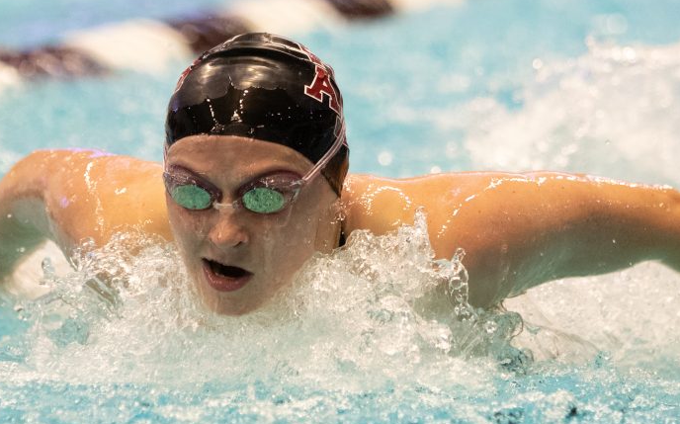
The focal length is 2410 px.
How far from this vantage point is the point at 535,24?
10394 mm

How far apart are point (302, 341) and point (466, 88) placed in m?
4.44

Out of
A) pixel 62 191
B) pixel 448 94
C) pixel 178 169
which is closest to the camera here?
pixel 178 169

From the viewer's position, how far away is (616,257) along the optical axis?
4.53m

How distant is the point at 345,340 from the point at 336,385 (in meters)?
0.10

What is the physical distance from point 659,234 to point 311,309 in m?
0.66

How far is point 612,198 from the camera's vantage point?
445cm

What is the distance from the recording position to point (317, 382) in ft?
14.7

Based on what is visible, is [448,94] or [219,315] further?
[448,94]

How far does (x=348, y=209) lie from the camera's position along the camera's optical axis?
4.52 meters

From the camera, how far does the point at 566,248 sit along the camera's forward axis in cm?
446

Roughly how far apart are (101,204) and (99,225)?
7 cm

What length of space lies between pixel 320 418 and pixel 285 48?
26.1 inches

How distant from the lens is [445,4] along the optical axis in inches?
428

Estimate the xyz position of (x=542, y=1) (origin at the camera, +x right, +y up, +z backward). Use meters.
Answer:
(0.92, 0.96, -11.04)

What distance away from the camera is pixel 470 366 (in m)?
4.59

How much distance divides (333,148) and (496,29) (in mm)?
6107

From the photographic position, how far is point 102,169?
4.92 meters

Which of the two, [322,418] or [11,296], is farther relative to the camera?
[11,296]

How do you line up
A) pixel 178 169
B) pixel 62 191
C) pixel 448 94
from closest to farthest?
pixel 178 169
pixel 62 191
pixel 448 94

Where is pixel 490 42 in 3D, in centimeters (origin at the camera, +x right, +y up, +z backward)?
(62, 69, -992)

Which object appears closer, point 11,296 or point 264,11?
point 11,296

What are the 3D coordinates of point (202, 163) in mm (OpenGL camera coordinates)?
(-230, 81, -4029)
